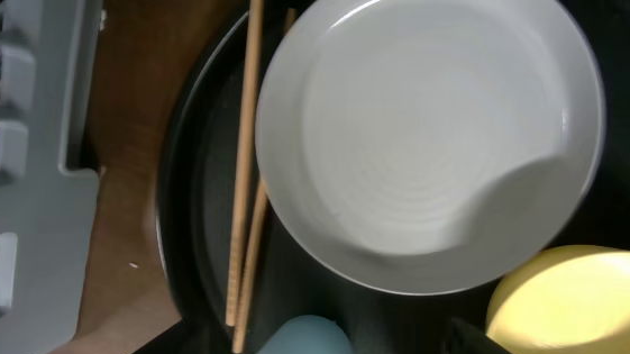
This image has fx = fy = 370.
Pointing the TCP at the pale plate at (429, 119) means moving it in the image up.
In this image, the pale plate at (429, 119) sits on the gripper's right.
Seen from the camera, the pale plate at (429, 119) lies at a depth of 22 cm.
